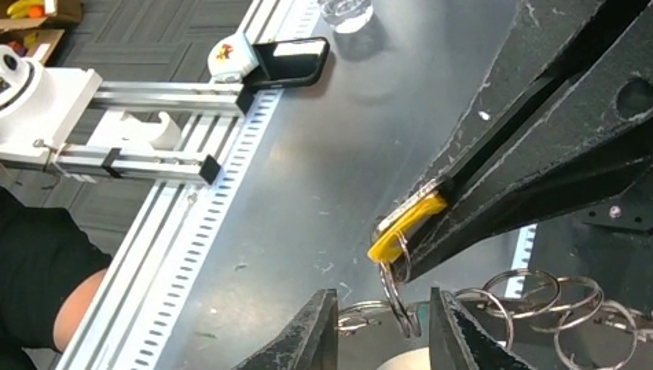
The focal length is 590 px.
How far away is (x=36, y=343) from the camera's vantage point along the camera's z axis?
821 millimetres

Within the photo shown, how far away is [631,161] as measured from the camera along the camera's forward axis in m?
0.155

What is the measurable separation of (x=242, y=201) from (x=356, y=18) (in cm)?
28.5

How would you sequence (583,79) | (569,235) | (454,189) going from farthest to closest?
1. (569,235)
2. (454,189)
3. (583,79)

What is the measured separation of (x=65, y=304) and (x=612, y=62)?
0.786 metres

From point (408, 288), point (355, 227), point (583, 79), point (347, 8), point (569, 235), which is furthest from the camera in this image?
point (347, 8)

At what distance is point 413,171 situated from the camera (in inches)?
25.09

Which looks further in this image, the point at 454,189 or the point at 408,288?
the point at 408,288

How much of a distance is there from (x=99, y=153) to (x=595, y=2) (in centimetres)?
77.2

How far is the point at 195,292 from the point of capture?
65.9 centimetres

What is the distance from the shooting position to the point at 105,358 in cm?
65.6

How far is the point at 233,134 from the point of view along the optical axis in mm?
775

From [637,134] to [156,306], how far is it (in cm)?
60.8

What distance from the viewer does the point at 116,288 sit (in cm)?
70.7

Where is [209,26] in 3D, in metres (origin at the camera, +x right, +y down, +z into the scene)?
(-0.436, -0.599, 2.374)

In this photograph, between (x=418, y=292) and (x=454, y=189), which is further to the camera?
(x=418, y=292)

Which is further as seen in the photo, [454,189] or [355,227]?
[355,227]

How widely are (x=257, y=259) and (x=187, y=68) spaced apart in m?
1.760

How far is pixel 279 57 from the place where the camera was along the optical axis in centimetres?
80.8

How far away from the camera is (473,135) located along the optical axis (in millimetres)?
145

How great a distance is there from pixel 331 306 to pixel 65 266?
766mm

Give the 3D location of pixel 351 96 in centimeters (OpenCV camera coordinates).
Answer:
(3.2, -10.7, 73.6)

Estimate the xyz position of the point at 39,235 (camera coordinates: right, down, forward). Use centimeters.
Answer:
(-39.2, 7.2, 85.6)
